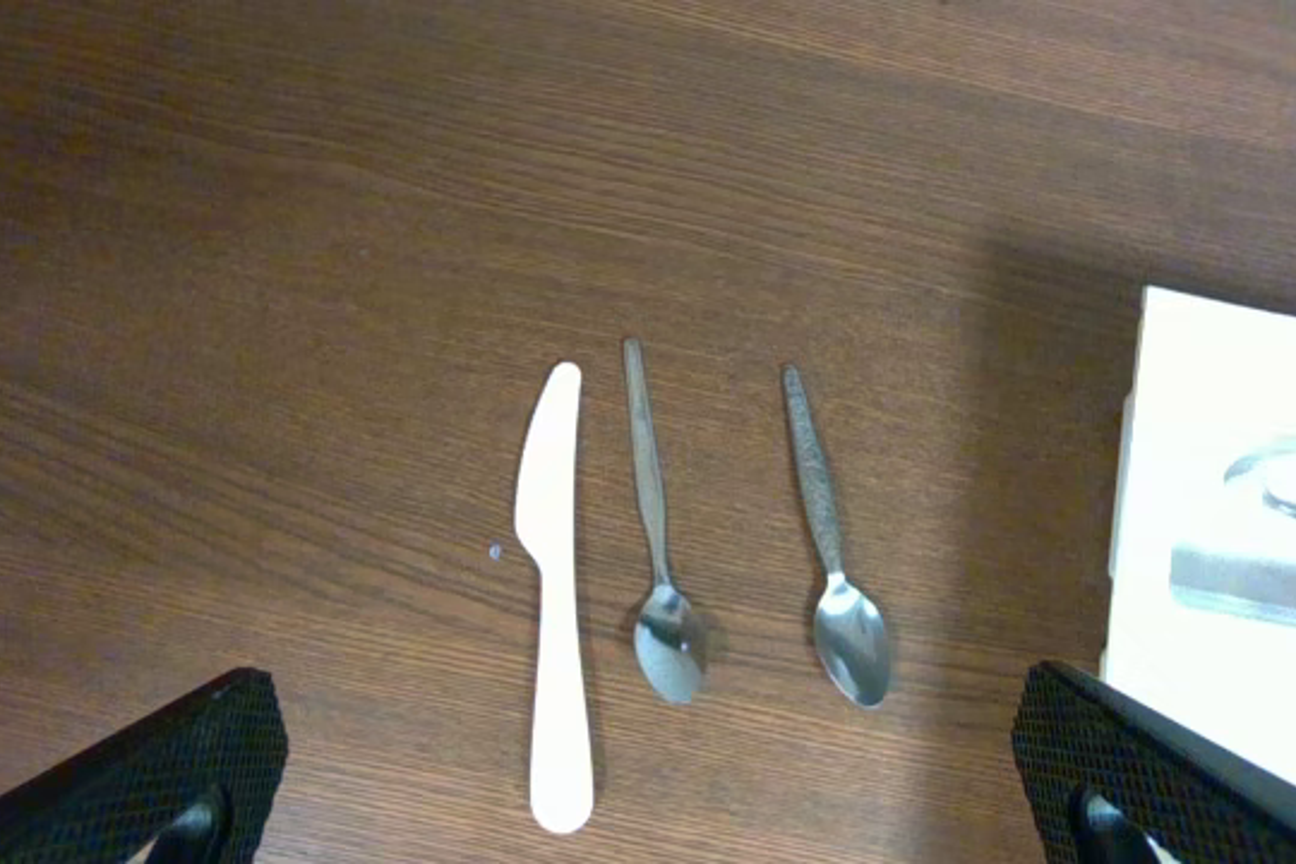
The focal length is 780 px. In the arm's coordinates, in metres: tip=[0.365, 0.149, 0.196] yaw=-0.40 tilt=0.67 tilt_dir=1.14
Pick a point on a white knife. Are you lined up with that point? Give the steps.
White knife: pixel (543, 495)
Going straight down, the gripper lands at: (640, 637)
Gap right in the picture: about -0.039 m
Gap up in the picture: about 0.053 m
Picture right, in the arm's axes = (cos(yaw), sin(yaw)) = (cos(-0.40), sin(-0.40)) = (0.921, -0.389)
Picture up, in the arm's axes = (-sin(yaw), cos(yaw)) = (0.389, 0.921)
Move = gap right * picture right + gap up * picture up = -0.039 * (0.921, -0.389) + 0.053 * (0.389, 0.921) = (-0.015, 0.064) m
Goal = tip + move = (0.365, 0.149) + (-0.015, 0.064) = (0.350, 0.213) m
Length of the move = sqrt((-0.015)^2 + 0.064^2) = 0.066 m
Lined up (within 0.02 m)? 0.066 >= 0.02, so no
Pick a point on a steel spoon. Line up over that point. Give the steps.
Steel spoon: pixel (853, 639)
Going straight down, the gripper lands at: (640, 637)
Gap right in the picture: about 0.081 m
Gap up in the picture: about -0.002 m
Picture right, in the arm's axes = (cos(yaw), sin(yaw)) = (cos(-0.40), sin(-0.40)) = (0.921, -0.389)
Picture up, in the arm's axes = (-sin(yaw), cos(yaw)) = (0.389, 0.921)
Move = gap right * picture right + gap up * picture up = 0.081 * (0.921, -0.389) + (-0.002) * (0.389, 0.921) = (0.074, -0.033) m
Goal = tip + move = (0.365, 0.149) + (0.074, -0.033) = (0.439, 0.116) m
Length of the move = sqrt(0.074^2 + (-0.033)^2) = 0.081 m
Lined up before the move (within 0.02 m)? 0.081 >= 0.02, so no
